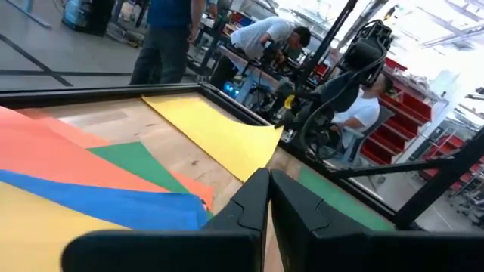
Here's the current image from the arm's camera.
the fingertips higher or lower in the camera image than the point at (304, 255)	Higher.
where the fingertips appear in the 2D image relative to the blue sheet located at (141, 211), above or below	Above.
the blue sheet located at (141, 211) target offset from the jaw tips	Left 13 centimeters, down 12 centimeters and forward 13 centimeters.
